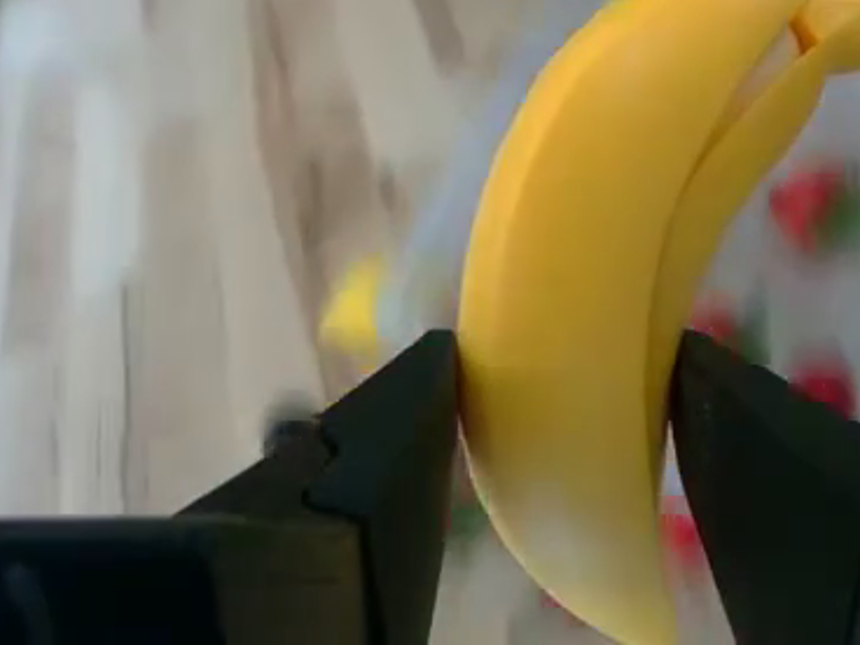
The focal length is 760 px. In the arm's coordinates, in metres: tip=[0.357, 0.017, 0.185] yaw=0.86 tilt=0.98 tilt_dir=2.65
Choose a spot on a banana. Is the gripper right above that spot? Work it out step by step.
Banana: at (629, 248)
Where the gripper would land: (565, 362)
Error right in the picture: about 0.014 m
Error up in the picture: about 0.001 m
Picture right, in the arm's axes = (cos(yaw), sin(yaw)) = (cos(0.86), sin(0.86)) = (0.652, 0.758)
Picture up, in the arm's axes = (-sin(yaw), cos(yaw)) = (-0.758, 0.652)
Move = error right * picture right + error up * picture up = 0.014 * (0.652, 0.758) + 0.001 * (-0.758, 0.652) = (0.008, 0.011) m
New position = tip + move = (0.357, 0.017) + (0.008, 0.011) = (0.365, 0.028) m
Distance to move = sqrt(0.008^2 + 0.011^2) = 0.014 m
Lined up (within 0.02 m)? 0.014 < 0.02, so yes
